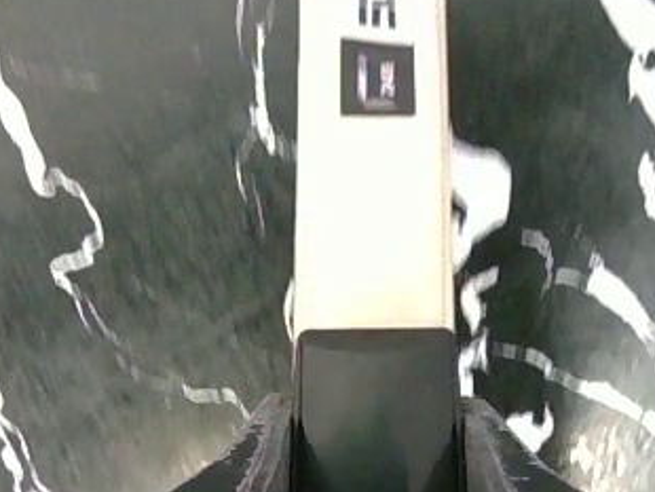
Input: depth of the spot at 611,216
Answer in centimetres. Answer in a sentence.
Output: The spot at 611,216 lies at roughly 18.4 cm from the camera.
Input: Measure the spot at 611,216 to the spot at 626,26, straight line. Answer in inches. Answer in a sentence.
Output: Measured point to point, the spot at 611,216 and the spot at 626,26 are 1.7 in apart.
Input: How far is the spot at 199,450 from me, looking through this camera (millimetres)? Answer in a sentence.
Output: The z-distance from the camera to the spot at 199,450 is 201 mm.
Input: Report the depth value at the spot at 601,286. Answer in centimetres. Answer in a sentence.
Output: The spot at 601,286 lies at roughly 18.4 cm from the camera.
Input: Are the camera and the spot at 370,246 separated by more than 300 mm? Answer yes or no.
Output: No
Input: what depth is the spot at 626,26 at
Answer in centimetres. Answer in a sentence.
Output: The spot at 626,26 sits 18.4 cm from the camera.
